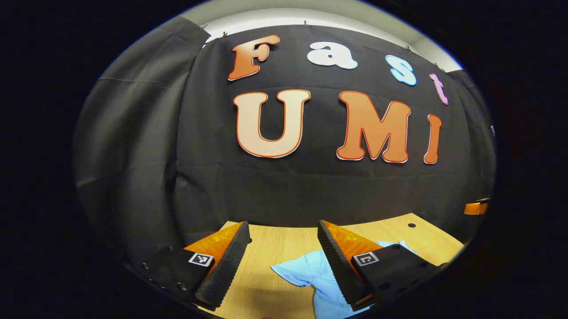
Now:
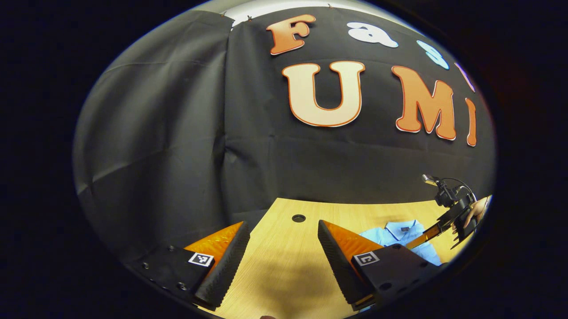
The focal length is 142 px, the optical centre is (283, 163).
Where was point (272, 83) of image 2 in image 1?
[225, 110]
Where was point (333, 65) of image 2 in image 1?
[280, 95]
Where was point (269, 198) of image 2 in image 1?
[218, 221]
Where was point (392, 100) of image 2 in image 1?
[335, 128]
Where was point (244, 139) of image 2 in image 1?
[193, 165]
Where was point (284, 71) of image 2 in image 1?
[235, 100]
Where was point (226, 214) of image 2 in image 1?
[180, 234]
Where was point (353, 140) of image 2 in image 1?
[293, 170]
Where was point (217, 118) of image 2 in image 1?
[170, 143]
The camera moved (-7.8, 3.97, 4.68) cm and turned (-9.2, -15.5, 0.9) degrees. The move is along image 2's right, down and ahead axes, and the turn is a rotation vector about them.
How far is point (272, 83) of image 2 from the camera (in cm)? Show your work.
In image 1: (225, 110)
Lens distortion: too large to triangulate
Depth ≈ 56.7 cm
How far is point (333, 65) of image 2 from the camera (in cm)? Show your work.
In image 1: (280, 95)
Lens distortion: too large to triangulate
Depth ≈ 41.9 cm
